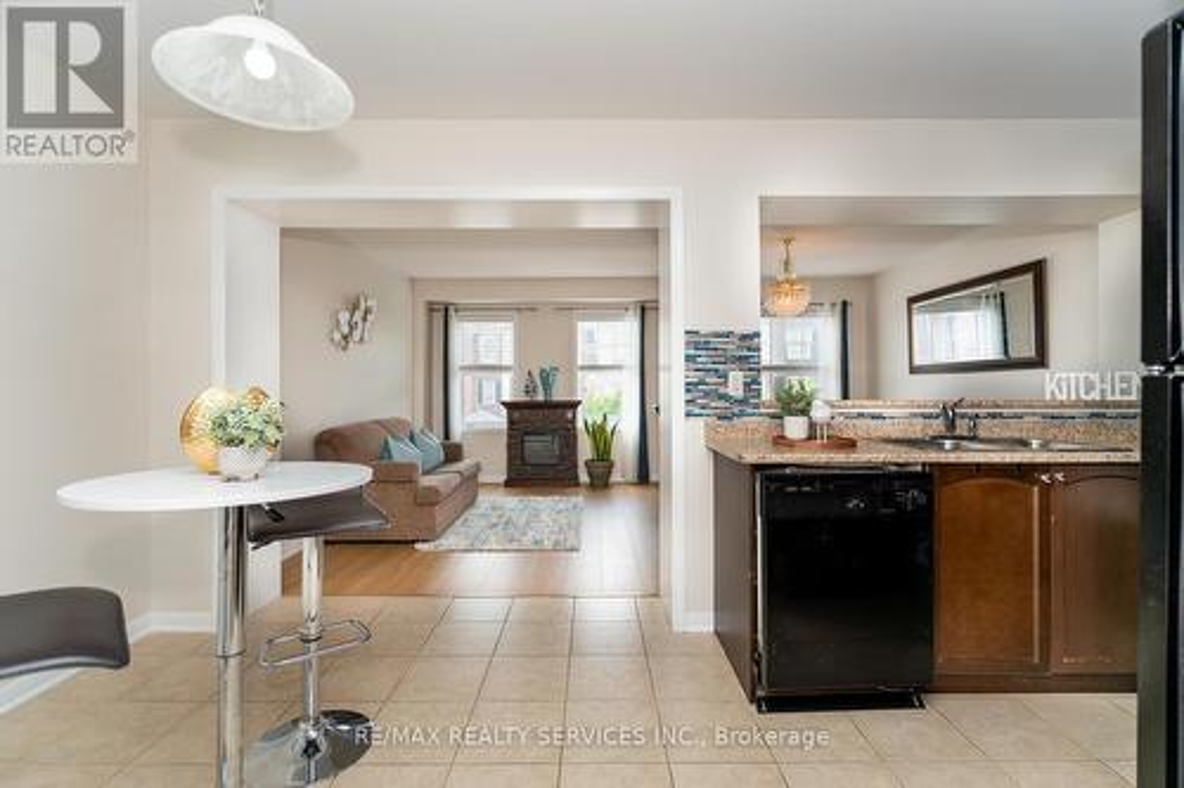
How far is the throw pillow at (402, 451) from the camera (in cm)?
480.1
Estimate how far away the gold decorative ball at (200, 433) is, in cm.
162.7
